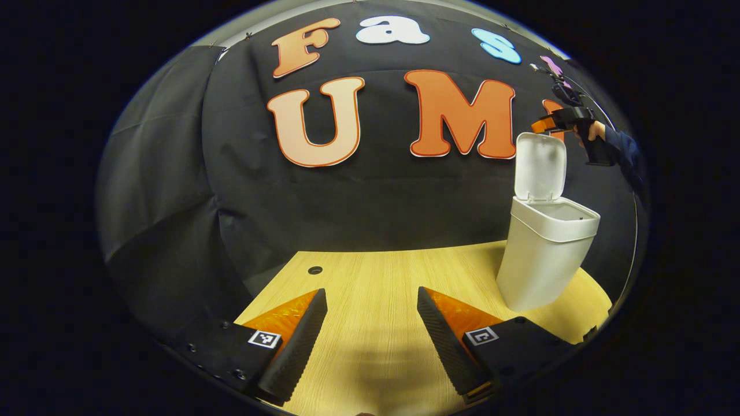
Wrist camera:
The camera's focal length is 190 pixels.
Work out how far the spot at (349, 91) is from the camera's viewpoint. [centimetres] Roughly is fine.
~40 cm.

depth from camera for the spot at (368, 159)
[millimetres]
~494 mm.

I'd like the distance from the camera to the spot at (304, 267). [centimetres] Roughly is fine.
~61 cm.

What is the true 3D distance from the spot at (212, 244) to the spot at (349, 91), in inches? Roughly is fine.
~26 in.

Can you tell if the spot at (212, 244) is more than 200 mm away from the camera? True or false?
True.

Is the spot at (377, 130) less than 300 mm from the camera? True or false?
False.

